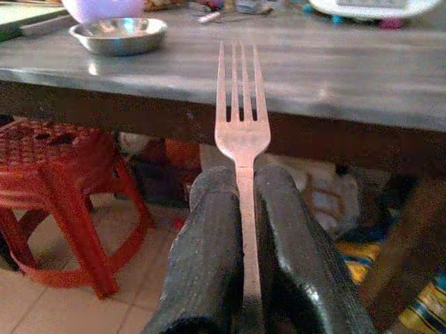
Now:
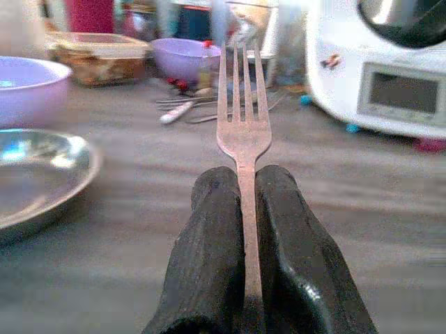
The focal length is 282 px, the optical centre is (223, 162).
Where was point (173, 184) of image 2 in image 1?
[208, 40]
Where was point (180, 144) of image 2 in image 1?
[212, 29]
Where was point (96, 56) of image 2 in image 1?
out of view
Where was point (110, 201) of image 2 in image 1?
[177, 45]
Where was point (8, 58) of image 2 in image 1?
out of view
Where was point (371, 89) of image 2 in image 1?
out of view
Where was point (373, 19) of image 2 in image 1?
out of view
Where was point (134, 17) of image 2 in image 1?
out of view
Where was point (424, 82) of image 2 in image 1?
out of view
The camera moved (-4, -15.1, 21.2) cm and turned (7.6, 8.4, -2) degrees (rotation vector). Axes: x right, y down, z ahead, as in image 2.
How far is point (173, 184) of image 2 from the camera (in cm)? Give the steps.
In image 1: (208, 40)
Lens distortion: small
Corrected for the turn = (208, 40) rotated by (-7.6, -8.4, 2) degrees = (171, 79)
Disparity in y = 79 - 184 = -105 px
Pixels from centre = 79 - 162 = -83 px
Depth = (focal length × move down - pixels from centre × move ahead) / disparity = (282 × (-15.1) - (-83) × 21.2) / (-105) = (-4258.2 - (-1759.6)) / (-105) = -2498.6 / (-105) = 23.8 cm
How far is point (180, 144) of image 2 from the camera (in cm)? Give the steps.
In image 1: (212, 29)
Lens distortion: small
Corrected for the turn = (212, 29) rotated by (-7.6, -8.4, 2) degrees = (176, 70)
Disparity in y = 70 - 144 = -74 px
Pixels from centre = 70 - 162 = -92 px
Depth = (focal length × move down - pixels from centre × move ahead) / disparity = (282 × (-15.1) - (-92) × 21.2) / (-74) = (-4258.2 - (-1950.4)) / (-74) = -2307.8 / (-74) = 31.2 cm
